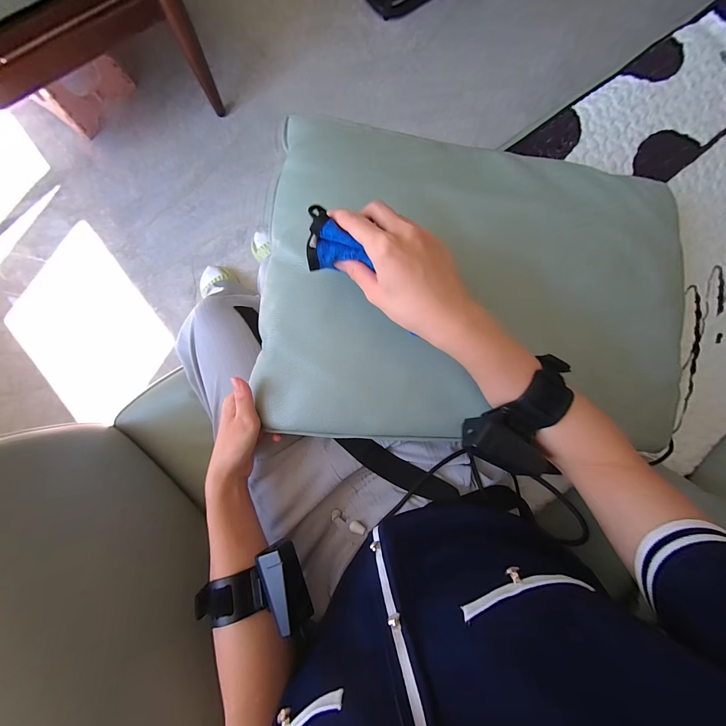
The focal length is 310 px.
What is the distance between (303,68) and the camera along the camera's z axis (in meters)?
0.905

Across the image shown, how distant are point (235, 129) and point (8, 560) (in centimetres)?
103.3

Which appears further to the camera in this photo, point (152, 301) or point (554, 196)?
point (152, 301)

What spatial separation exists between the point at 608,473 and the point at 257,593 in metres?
0.319

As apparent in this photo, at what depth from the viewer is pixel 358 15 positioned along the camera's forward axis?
89.2cm

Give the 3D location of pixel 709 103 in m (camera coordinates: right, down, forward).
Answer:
(0.592, -0.443, 0.521)

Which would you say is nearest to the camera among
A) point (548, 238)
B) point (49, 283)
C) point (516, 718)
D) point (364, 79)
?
point (516, 718)

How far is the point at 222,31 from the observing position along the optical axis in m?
0.860

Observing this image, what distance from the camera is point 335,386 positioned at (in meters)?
0.313

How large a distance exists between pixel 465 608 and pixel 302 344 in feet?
0.810

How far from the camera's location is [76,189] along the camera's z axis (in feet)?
2.714

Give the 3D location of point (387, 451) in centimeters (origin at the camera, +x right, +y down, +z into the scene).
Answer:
(3.1, 11.1, 38.5)

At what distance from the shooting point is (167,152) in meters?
0.830

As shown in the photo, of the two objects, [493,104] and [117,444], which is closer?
[117,444]

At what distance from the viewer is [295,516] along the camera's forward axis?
1.198 feet

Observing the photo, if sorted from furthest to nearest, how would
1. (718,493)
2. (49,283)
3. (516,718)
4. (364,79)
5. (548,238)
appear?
(364,79), (49,283), (718,493), (548,238), (516,718)

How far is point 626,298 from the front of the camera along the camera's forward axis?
0.376 metres

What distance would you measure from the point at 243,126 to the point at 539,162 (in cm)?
85.1

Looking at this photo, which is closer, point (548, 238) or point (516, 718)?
point (516, 718)

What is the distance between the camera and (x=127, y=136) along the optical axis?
825 millimetres

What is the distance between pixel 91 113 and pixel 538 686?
4.318 feet

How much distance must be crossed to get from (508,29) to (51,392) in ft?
5.487

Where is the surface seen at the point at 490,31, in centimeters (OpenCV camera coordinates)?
(39.1, -101.5, 93.6)
